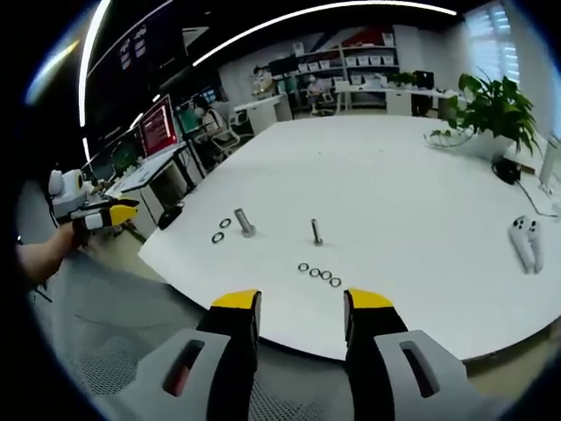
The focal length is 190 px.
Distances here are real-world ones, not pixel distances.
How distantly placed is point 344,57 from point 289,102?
6.908ft

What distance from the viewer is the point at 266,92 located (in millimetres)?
3733

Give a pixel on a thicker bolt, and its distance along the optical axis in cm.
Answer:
(244, 223), 38.4 cm

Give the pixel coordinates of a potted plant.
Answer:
(495, 110)

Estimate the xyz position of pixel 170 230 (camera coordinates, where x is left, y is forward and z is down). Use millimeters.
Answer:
(404, 506, 67)

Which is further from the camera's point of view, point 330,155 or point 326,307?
point 330,155

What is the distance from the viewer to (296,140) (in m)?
0.82

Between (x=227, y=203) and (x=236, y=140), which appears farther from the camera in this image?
(x=236, y=140)

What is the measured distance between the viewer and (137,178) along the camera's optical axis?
581 mm

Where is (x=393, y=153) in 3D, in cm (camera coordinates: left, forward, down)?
(-32.9, 54.1, -18.7)

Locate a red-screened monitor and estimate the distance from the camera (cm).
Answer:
(158, 127), 62.2 cm

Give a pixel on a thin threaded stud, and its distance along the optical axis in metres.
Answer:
(316,231), 0.319 metres

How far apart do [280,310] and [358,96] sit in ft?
16.66

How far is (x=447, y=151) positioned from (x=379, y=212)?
0.47m

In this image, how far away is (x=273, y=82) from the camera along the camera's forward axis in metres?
3.52

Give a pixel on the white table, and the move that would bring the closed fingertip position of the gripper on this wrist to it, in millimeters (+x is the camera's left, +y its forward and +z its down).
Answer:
(394, 175), offset (-261, 320, -147)

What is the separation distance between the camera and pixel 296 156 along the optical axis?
0.67 m

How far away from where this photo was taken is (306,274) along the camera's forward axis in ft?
0.98

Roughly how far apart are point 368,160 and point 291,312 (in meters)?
0.49

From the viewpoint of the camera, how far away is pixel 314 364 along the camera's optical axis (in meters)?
0.18

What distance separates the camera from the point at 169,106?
0.55 meters
